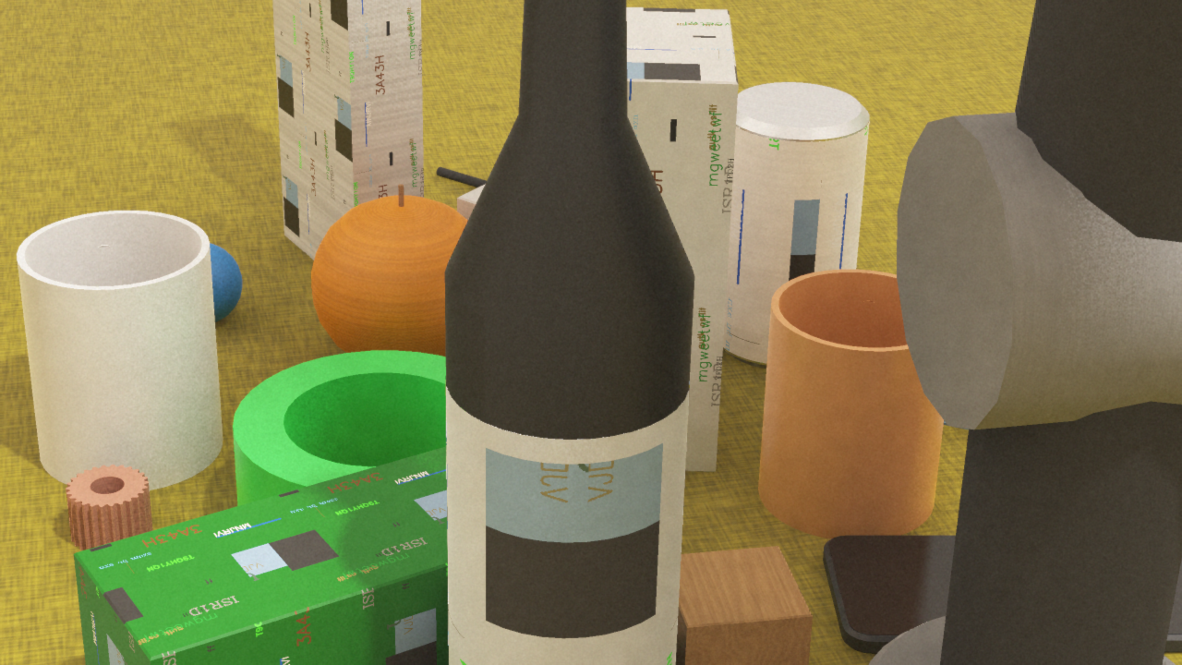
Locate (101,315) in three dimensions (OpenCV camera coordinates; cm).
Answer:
(-19.5, -0.7, 82.1)

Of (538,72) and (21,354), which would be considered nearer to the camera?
(538,72)

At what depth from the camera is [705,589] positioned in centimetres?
72.7

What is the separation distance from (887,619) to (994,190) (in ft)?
0.840

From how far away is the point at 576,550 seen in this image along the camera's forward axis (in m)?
0.627

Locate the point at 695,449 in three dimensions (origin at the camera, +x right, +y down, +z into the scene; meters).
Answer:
(0.045, 0.050, 0.879)

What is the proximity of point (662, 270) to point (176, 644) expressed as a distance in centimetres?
20.0

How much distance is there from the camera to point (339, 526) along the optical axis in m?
0.719

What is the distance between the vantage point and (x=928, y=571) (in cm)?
80.6

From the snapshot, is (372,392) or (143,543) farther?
(372,392)

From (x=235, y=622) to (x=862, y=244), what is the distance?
521mm

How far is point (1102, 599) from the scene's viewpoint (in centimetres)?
62.6

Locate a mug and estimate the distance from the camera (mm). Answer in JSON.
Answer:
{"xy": [122, 344], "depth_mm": 828}

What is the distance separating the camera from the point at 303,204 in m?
1.057

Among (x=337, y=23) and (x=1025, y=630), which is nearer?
(x=1025, y=630)

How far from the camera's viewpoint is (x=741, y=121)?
924mm

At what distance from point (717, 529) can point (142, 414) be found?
24.0 centimetres

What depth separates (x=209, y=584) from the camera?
2.252ft
